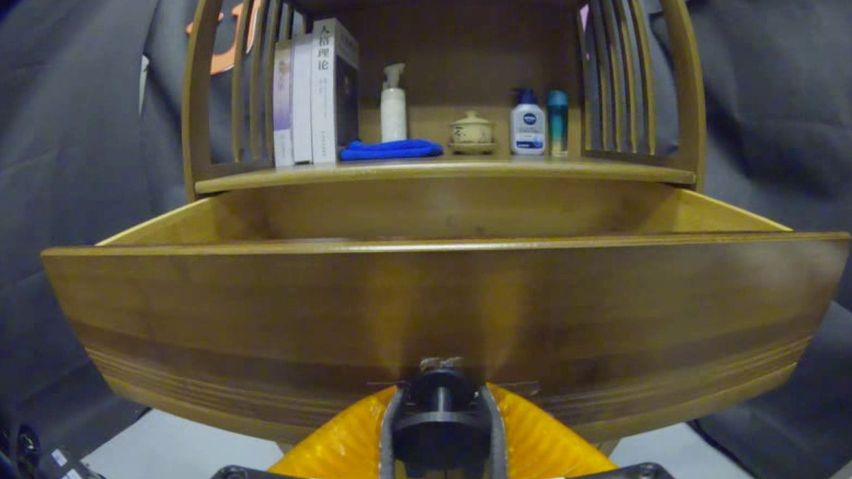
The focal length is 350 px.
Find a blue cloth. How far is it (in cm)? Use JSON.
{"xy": [395, 149], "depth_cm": 48.1}
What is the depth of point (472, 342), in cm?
13.5
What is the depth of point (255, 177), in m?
0.303
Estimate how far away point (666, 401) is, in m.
0.152
